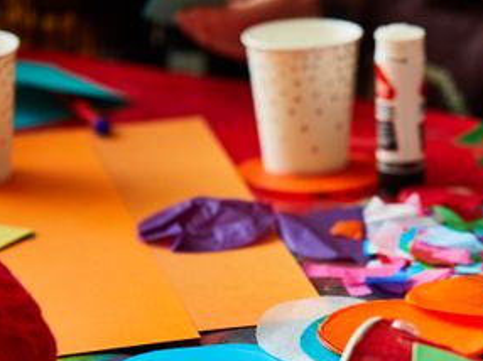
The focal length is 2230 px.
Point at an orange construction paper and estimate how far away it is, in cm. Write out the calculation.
Location: (178, 179)
Endpoints: (132, 125), (262, 312)
Size in pixels = sqrt((262 - 132)^2 + (312 - 125)^2) = 228 px
Physical size: about 12.7 cm
Depth = focal length * physical size / size in pixels = 2230 * 12.7 / 228 = 124.2 cm
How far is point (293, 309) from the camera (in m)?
1.072
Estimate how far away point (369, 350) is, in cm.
89.9
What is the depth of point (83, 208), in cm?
122.4
